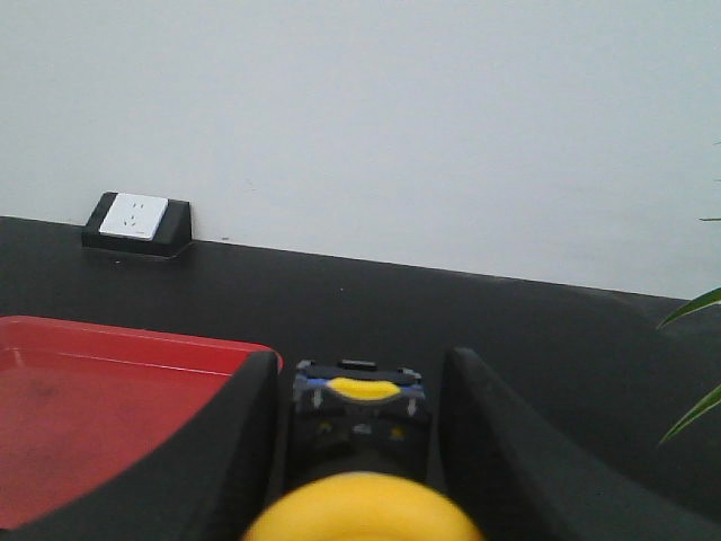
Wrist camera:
Q1. Please report the distance between the lens and pixel x=429, y=319.
A1. Roughly 30.5 inches

Q2. Please report the distance between the lens and pixel x=336, y=351.
A2. Roughly 26.6 inches

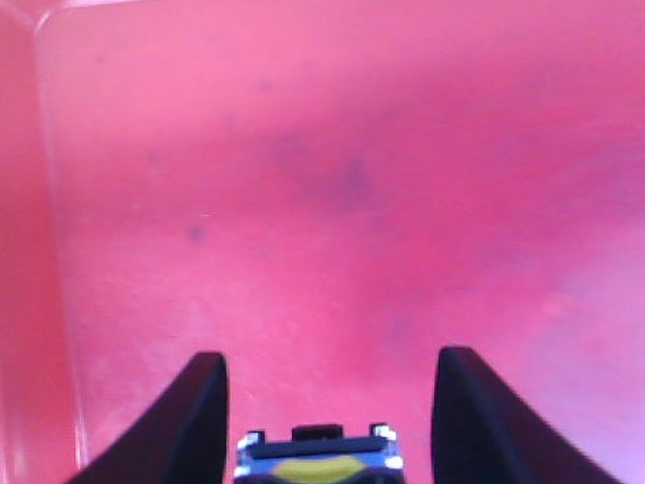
Q3. Please report the distance between the lens and pixel x=291, y=352.
A3. Roughly 8.6 inches

Q4. Please report the distance between the lens and pixel x=628, y=355.
A4. Roughly 8.9 inches

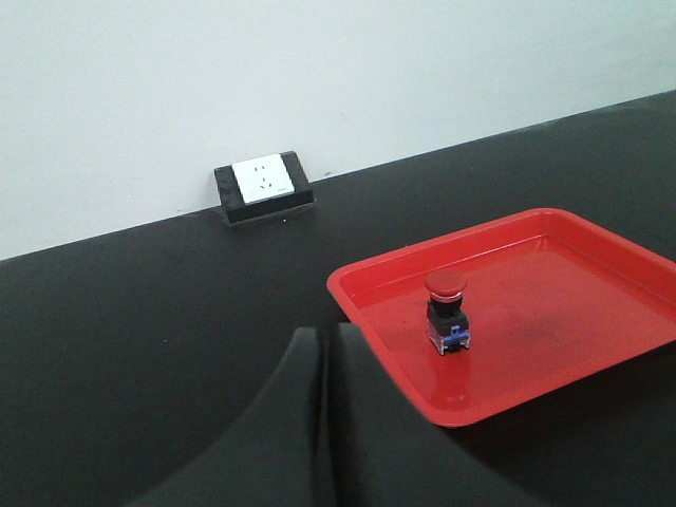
Q5. Please report the distance between the lens and pixel x=158, y=77.
A5. Roughly 31.6 inches

Q6. Please report the distance between the lens and pixel x=408, y=53.
A6. Roughly 36.1 inches

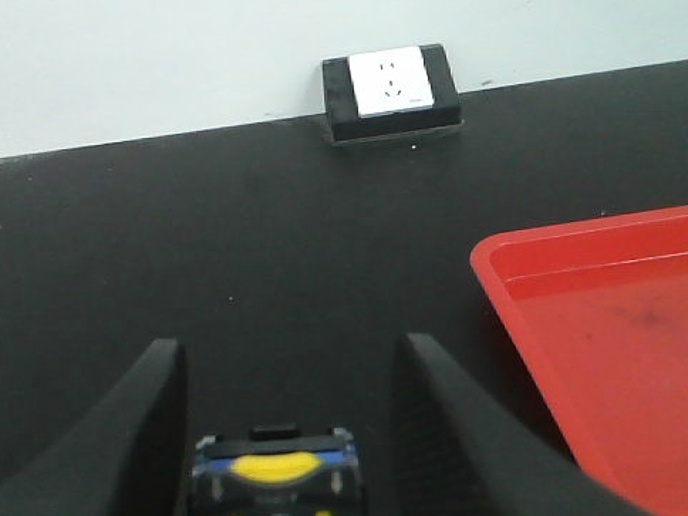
Q7. Please report the distance between the lens and pixel x=37, y=415.
A7. Roughly 19.1 inches

Q8. Please report the distance between the lens and pixel x=265, y=474.
A8. Roughly 4.1 inches

